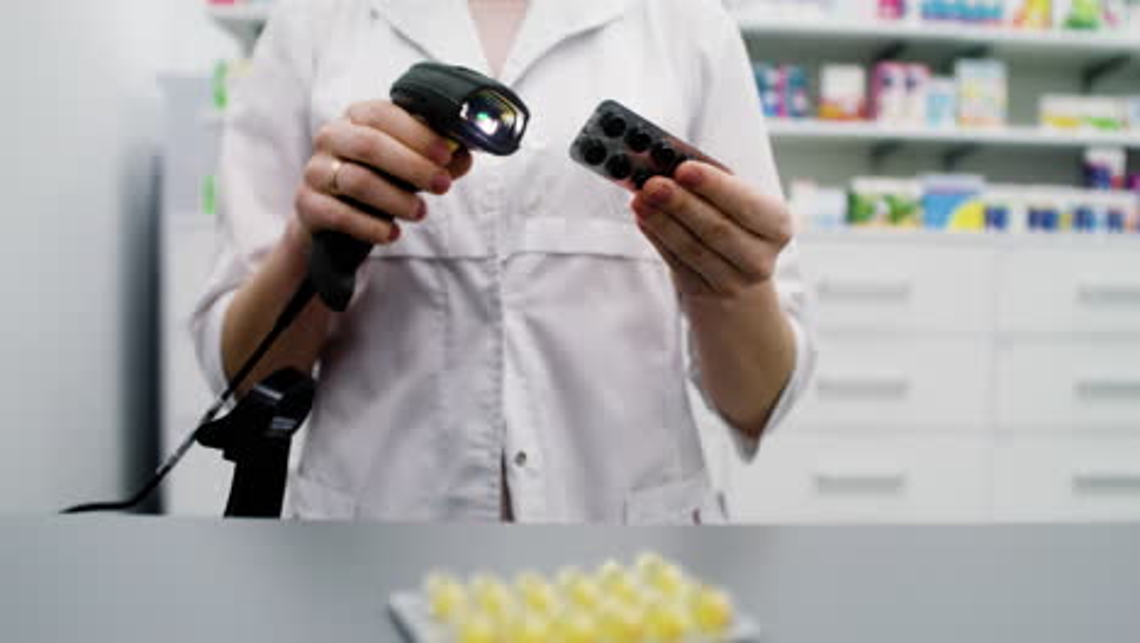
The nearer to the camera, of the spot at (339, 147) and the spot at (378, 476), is the spot at (339, 147).
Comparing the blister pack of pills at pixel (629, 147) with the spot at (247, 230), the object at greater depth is the spot at (247, 230).
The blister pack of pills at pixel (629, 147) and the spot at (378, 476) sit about 32.3 centimetres from each other.
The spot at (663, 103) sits 110.3 centimetres from the camera.
